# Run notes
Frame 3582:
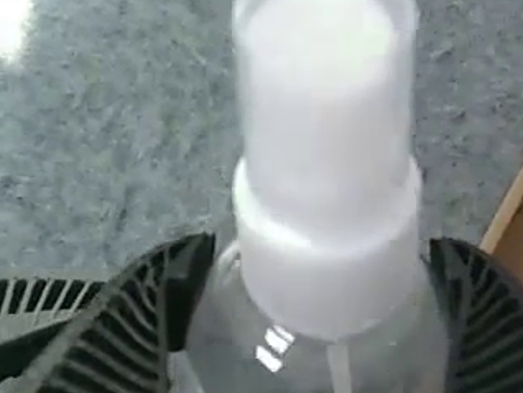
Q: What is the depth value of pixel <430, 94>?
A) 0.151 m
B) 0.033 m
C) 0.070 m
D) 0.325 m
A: D)
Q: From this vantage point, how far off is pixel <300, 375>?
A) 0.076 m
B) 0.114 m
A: B)
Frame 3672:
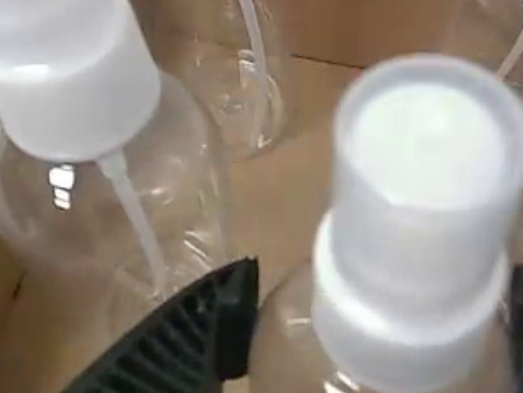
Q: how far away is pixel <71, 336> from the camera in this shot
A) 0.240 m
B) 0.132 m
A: A)
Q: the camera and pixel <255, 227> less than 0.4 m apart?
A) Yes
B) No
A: A)
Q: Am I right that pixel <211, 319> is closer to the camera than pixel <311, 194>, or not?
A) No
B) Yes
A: B)
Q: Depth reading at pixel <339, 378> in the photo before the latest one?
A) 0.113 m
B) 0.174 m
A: A)
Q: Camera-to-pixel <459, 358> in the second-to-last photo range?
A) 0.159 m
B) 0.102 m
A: B)
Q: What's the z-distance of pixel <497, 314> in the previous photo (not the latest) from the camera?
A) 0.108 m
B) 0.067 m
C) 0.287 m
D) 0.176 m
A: A)
